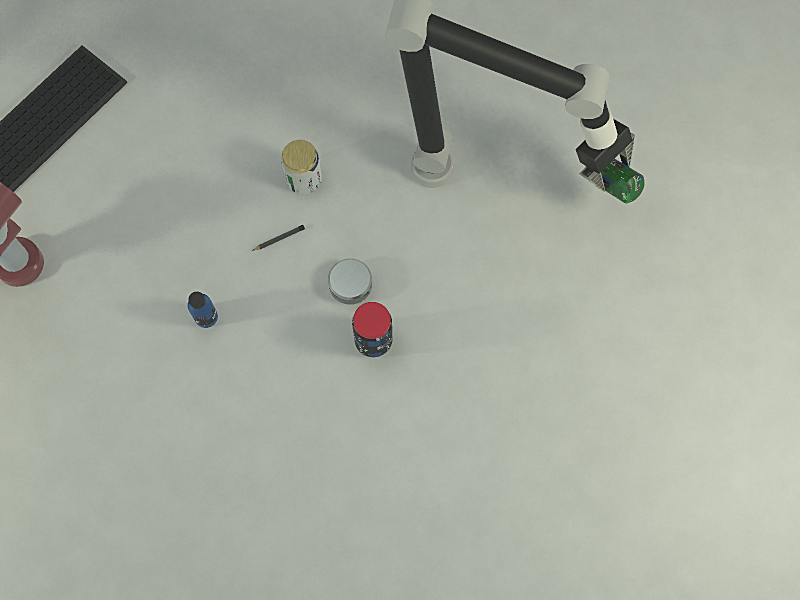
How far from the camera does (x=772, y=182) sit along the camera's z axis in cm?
218.4

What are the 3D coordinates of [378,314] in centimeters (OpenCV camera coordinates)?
(-3.9, 2.6, 195.6)

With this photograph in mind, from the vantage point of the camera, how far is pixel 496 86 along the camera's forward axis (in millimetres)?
2252

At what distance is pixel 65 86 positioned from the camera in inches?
88.02

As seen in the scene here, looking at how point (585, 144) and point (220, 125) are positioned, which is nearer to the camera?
point (585, 144)

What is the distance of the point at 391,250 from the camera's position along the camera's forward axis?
2137 mm

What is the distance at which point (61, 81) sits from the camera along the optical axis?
88.03 inches

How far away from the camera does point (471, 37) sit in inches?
67.88

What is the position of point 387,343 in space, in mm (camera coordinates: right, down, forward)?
(-23, 81, 2017)

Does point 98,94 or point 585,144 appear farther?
point 98,94

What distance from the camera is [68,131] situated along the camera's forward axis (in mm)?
2203

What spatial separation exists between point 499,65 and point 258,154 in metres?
0.639

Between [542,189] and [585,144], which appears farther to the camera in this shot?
[542,189]

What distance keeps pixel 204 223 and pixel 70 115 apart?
1.202ft

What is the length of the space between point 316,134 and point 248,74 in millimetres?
200

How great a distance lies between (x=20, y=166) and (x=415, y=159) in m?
0.794

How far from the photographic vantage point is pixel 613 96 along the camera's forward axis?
2.245m
